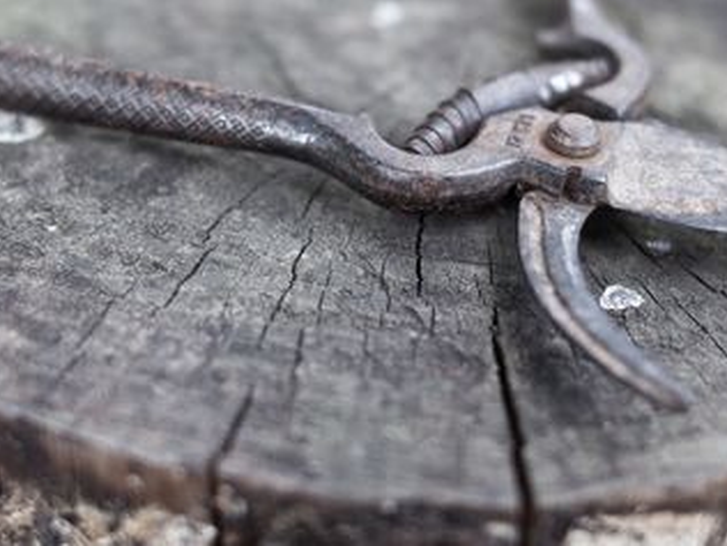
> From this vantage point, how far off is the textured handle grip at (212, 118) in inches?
14.8 inches
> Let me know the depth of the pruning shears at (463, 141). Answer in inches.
15.0 inches
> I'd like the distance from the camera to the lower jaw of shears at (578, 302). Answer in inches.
13.3 inches
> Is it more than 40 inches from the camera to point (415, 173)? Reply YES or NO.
NO
